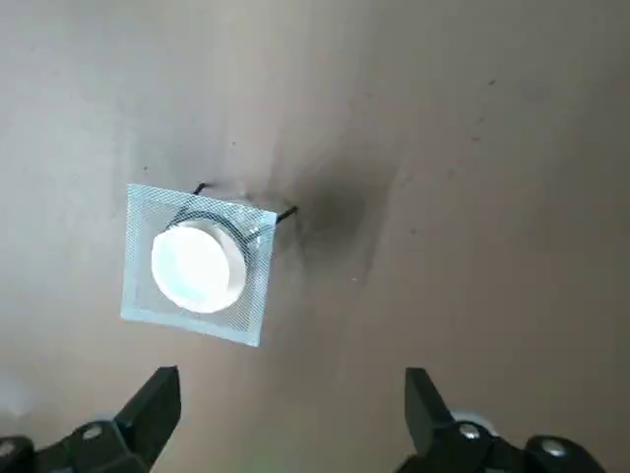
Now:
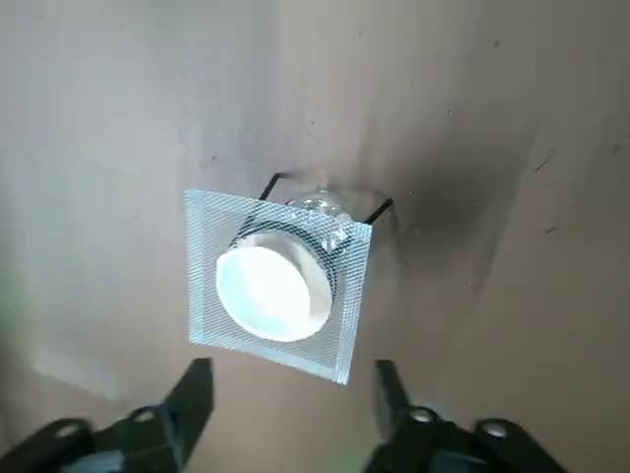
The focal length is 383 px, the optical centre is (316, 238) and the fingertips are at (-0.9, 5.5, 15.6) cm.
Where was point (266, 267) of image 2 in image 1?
[194, 247]
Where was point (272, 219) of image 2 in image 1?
[200, 209]
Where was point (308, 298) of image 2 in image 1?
[227, 273]
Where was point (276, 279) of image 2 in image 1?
[202, 255]
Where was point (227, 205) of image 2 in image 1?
[164, 197]
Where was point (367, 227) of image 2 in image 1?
[274, 215]
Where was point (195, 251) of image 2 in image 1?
[132, 237]
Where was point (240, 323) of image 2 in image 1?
[170, 298]
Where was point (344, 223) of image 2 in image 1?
[258, 214]
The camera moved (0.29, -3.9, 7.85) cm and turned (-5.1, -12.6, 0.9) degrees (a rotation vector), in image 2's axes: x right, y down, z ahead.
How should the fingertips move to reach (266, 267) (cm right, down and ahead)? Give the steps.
Same point in image 1: (194, 247)
Lens distortion: small
Without the rotation = (194, 247) rotated by (5.1, 12.6, -0.9) degrees = (282, 214)
Disparity in y = 214 - 267 = -53 px
Pixels from centre = 214 - 238 = -24 px
Depth = (focal length * move down - pixels from centre * move ahead) / disparity = (383 * (-3.9) - (-24) * 7.85) / (-53) = (-1493.7 - (-188.4)) / (-53) = -1305.3 / (-53) = 24.6 cm
Right of the camera = (x - centre x) * depth / focal length = (266 - 316) * 24.6 / 383 = -3.2 cm
Down from the camera = (y - centre y) * depth / focal length = (267 - 238) * 24.6 / 383 = 1.9 cm
From the fingertips = (right, down, depth) - fingertips = (-3.2, 1.9, 24.6) - (-0.9, 5.5, 15.6) = (-2.3, -3.6, 9.0) cm
Between the fingers? no
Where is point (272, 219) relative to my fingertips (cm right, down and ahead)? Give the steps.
Same point in image 1: (200, 209)
Lens distortion: small
Without the rotation = (200, 209) rotated by (5.1, 12.6, -0.9) degrees = (286, 177)
Disparity in y = 177 - 219 = -42 px
Pixels from centre = 177 - 238 = -61 px
Depth = (focal length * move down - pixels from centre * move ahead) / disparity = (383 * (-3.9) - (-61) * 7.85) / (-42) = (-1493.7 - (-478.85)) / (-42) = -1014.85 / (-42) = 24.2 cm
Right of the camera = (x - centre x) * depth / focal length = (272 - 316) * 24.2 / 383 = -2.8 cm
Down from the camera = (y - centre y) * depth / focal length = (219 - 238) * 24.2 / 383 = -1.2 cm
From the fingertips = (right, down, depth) - fingertips = (-2.8, -1.2, 24.2) - (-0.9, 5.5, 15.6) = (-1.9, -6.7, 8.6) cm
Between the fingers? no
